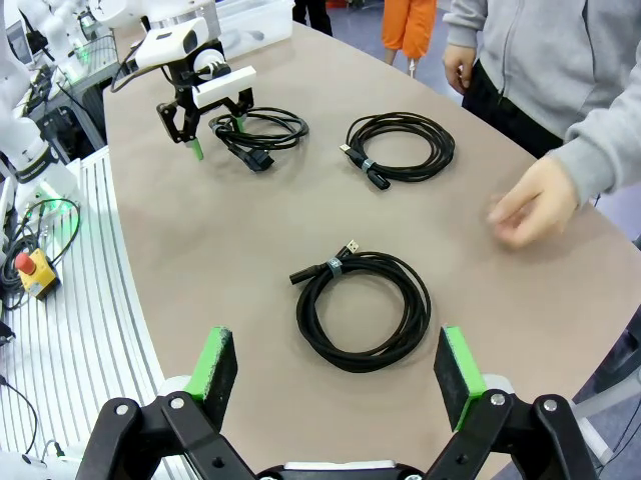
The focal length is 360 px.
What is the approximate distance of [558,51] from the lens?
1.444 ft

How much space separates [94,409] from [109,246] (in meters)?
0.351

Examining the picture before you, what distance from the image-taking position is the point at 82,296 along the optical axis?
60.9cm

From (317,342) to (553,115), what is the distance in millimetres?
583

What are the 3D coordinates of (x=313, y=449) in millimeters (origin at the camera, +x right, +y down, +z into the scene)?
(-9, 183, 298)

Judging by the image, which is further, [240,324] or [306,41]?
[306,41]

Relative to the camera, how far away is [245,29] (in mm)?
744

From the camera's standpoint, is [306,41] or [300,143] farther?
[306,41]

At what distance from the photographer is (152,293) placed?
41.8cm

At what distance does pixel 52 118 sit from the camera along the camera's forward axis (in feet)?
6.318

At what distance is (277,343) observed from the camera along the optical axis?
0.366m

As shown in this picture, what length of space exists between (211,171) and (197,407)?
49.7 cm

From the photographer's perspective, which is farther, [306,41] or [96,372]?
[306,41]

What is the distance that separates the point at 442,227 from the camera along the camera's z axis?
16.94 inches

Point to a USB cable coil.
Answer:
(412, 311)

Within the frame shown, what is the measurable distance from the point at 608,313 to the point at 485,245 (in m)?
0.184

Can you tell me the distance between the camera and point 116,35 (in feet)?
5.980

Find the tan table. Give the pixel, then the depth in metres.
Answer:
(190, 259), 0.443 metres

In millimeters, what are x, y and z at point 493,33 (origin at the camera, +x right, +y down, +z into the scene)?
(324, -416, 543)
